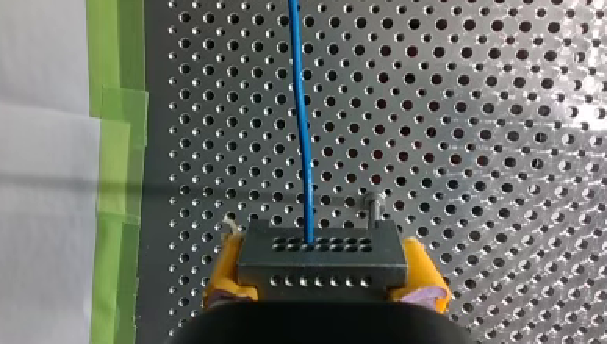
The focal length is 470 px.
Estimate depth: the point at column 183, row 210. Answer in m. The camera sees the point at column 183, row 210 at a depth of 0.407 m.
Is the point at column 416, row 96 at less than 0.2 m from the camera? no
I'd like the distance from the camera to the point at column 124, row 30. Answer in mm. From where the picture was taken, the point at column 124, row 30 is about 392 mm away.
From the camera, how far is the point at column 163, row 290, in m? In this image, the depth of the point at column 163, row 290 is roughly 0.418 m.
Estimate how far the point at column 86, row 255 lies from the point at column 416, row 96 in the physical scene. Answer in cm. In the real scene, the point at column 416, row 96 and the point at column 86, row 255 are separated by 31.8 cm, point to point.
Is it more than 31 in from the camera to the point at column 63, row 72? no
